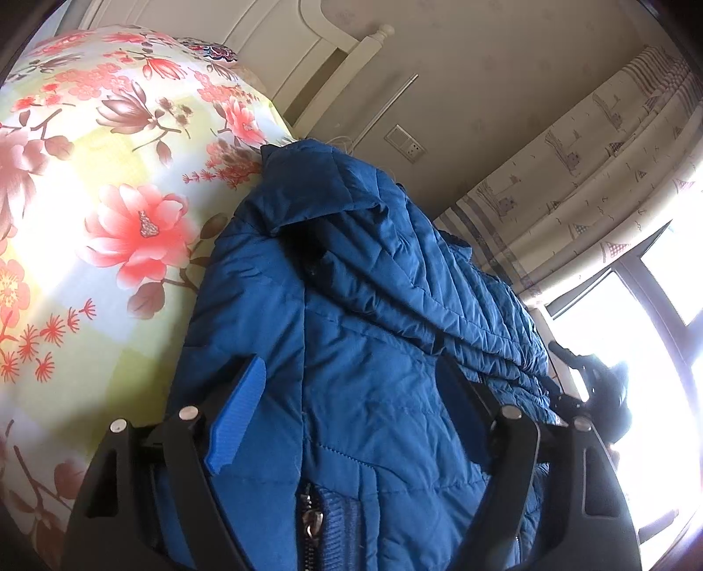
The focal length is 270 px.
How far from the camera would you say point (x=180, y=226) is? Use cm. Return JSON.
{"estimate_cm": 14.3}

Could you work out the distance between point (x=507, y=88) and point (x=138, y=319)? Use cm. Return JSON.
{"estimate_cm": 132.9}

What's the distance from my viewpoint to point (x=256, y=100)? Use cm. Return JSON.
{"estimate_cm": 29.8}

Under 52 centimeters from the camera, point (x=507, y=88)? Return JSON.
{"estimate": false}

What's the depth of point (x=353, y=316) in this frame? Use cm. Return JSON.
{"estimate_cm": 17.6}

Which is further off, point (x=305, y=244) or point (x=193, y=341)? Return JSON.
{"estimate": "point (x=305, y=244)"}

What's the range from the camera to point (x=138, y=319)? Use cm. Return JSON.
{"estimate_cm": 9.7}

